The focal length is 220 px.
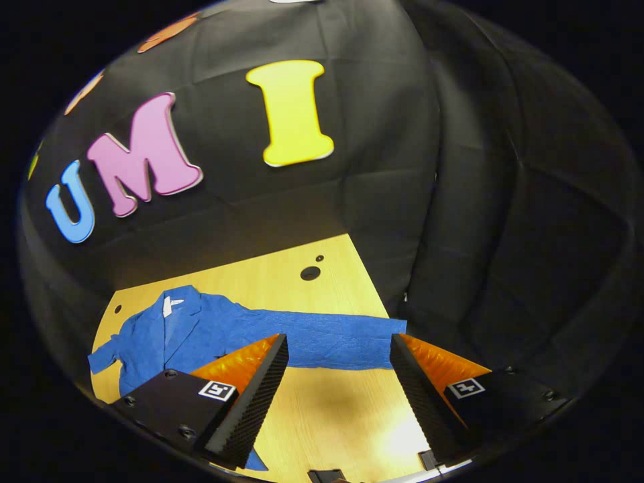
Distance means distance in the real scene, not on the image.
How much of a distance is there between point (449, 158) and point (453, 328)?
0.708 meters

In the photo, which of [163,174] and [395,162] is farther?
[395,162]

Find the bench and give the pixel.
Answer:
(331,416)

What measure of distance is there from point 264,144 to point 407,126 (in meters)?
0.379

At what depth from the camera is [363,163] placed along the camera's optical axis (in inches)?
20.85

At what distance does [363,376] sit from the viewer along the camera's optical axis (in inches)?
11.45

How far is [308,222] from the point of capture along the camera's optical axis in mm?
637

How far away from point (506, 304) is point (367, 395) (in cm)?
47.8

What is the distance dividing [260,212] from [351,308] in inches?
14.70

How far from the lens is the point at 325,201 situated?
1.955ft

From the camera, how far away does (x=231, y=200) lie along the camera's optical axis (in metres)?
0.531

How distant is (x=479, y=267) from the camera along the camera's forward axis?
522 mm

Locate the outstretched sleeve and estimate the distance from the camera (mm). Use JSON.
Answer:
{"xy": [331, 339], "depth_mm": 367}

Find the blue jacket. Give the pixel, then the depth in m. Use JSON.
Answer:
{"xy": [197, 332], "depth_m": 0.423}

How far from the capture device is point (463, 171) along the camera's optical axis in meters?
0.463

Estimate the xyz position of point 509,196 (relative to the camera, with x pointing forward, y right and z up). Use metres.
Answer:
(0.357, 0.446, 0.127)

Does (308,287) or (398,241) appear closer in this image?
(308,287)

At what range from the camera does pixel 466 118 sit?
0.375m

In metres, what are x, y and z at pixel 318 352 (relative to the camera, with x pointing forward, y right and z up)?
(0.347, -0.008, -0.231)
